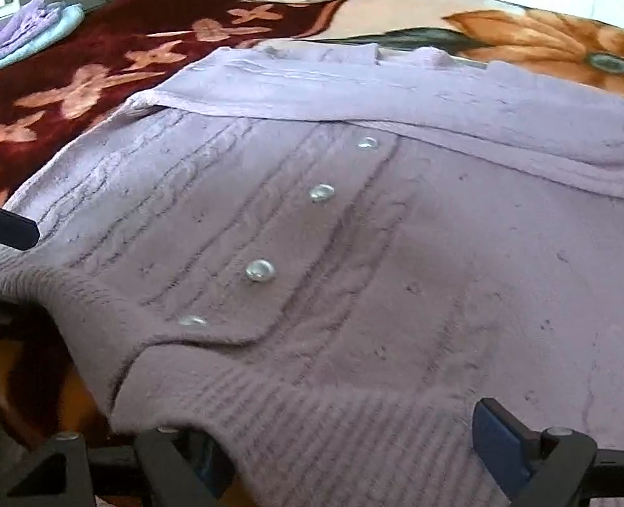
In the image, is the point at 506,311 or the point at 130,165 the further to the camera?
the point at 130,165

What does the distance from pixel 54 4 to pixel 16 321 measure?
31.29 inches

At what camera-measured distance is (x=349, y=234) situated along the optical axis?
0.254 m

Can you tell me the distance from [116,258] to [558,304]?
0.235 metres

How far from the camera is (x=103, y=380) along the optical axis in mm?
134

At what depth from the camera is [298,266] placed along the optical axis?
0.776ft

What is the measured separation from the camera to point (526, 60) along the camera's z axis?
0.571m

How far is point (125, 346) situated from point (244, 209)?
0.496ft

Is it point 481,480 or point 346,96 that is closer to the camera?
point 481,480

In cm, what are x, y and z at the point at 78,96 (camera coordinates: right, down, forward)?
(-27.2, -18.4, 48.6)

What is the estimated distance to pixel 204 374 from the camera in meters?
0.129

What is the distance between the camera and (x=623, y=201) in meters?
0.263

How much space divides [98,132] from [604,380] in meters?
0.395

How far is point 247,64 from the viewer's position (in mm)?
441

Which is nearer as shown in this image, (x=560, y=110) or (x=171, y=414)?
(x=171, y=414)

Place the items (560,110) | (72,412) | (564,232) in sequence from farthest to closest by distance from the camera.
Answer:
(560,110)
(564,232)
(72,412)

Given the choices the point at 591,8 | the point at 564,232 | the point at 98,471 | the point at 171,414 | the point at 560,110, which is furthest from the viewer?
the point at 591,8

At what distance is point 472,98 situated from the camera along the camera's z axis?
0.339m

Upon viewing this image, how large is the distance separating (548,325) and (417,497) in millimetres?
127

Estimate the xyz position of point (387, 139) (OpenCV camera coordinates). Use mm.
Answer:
(52, -81, 326)

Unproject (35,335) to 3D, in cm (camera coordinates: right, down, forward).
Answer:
(-12.5, 3.4, 18.6)

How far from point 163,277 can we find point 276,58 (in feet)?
1.034

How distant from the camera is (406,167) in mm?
300
